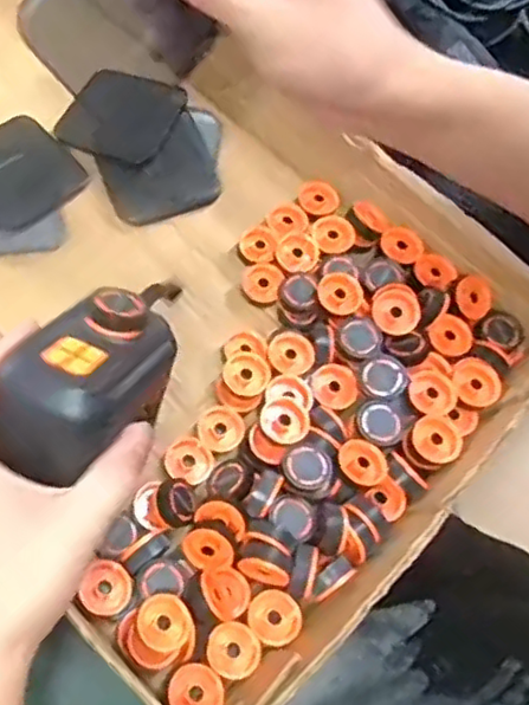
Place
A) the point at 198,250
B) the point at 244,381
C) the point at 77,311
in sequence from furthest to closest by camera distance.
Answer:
the point at 198,250
the point at 244,381
the point at 77,311

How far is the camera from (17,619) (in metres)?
0.255

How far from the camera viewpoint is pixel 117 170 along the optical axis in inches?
18.39

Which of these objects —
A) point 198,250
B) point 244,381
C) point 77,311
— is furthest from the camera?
point 198,250

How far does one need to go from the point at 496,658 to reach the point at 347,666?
11.2 cm

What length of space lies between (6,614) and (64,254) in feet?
0.817

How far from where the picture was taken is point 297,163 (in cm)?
50.4

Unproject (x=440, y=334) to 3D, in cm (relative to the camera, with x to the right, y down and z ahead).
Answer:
(9.9, -1.1, 45.5)

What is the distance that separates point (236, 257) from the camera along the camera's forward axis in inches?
18.40

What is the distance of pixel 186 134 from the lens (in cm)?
47.4

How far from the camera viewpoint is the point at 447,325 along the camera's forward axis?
18.07 inches

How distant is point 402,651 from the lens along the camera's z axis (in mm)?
473

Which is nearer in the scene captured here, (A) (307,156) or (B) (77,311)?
(B) (77,311)

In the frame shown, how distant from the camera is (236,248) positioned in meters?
0.467

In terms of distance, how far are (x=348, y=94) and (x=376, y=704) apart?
331 millimetres

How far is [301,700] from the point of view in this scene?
0.484m

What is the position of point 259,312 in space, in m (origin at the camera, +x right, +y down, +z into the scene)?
(-0.006, -0.024, 0.453)

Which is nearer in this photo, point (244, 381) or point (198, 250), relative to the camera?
point (244, 381)

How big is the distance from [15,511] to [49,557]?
0.022 m

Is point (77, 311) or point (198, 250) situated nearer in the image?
point (77, 311)

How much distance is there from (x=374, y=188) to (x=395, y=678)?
0.302m

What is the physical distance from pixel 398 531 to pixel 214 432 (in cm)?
10.8

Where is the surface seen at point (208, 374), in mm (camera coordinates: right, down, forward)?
(-35, 13, 427)
